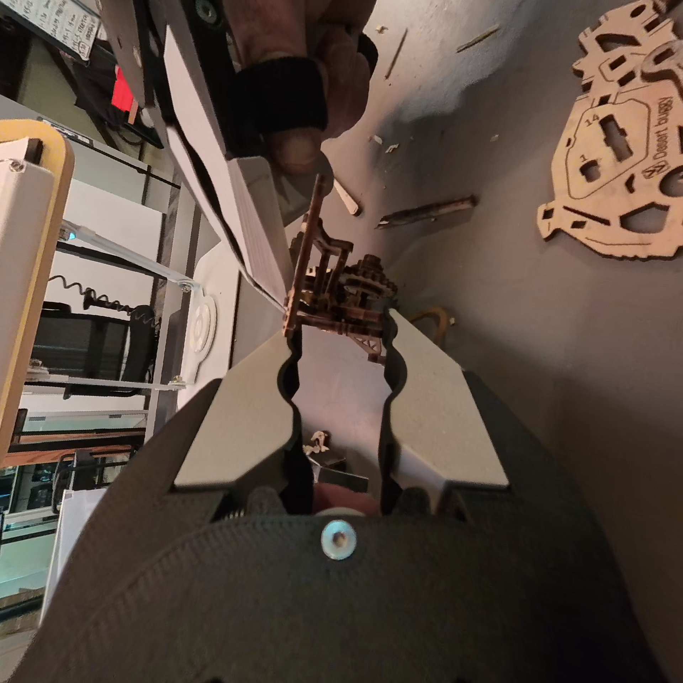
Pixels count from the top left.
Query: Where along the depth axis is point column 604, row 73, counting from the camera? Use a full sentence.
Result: The camera sees point column 604, row 73 at a depth of 10.0 cm.
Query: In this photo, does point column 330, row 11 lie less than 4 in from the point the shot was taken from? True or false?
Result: False.
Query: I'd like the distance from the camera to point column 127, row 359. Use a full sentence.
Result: Looking through the camera, point column 127, row 359 is about 174.0 cm away.
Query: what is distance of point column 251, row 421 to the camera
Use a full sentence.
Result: The estimated depth of point column 251, row 421 from the camera is 7.6 cm.
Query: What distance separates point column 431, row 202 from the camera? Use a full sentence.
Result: From the lens, point column 431, row 202 is about 14.9 cm away.
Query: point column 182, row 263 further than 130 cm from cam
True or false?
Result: False.
